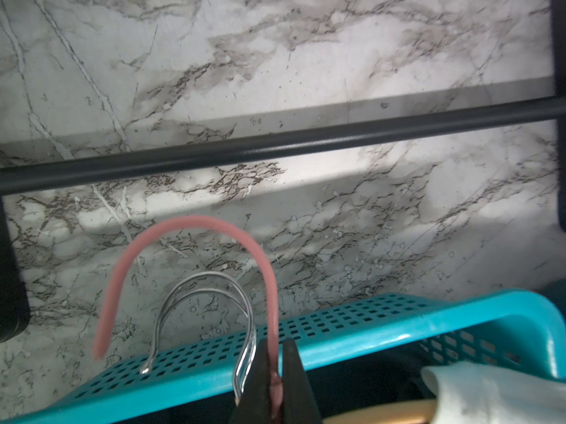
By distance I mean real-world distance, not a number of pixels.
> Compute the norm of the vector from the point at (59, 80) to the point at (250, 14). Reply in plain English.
The vector from the point at (59, 80) to the point at (250, 14) has a length of 163 millimeters.
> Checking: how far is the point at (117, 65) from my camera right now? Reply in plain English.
The picture puts the point at (117, 65) at a depth of 188 millimeters.
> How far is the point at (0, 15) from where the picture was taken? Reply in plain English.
Along the camera's viewing axis, the point at (0, 15) is 174 millimeters out.
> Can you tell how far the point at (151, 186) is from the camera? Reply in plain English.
The distance between the camera and the point at (151, 186) comes out to 198 millimeters.
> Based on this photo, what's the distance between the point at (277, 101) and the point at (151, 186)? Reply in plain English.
The point at (277, 101) and the point at (151, 186) sit about 129 millimeters from each other.
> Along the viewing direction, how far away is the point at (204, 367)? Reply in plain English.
The distance between the camera and the point at (204, 367) comes out to 116 millimeters.
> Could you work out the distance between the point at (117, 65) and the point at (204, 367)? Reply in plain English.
distance from the point at (117, 65) to the point at (204, 367) is roughly 221 millimeters
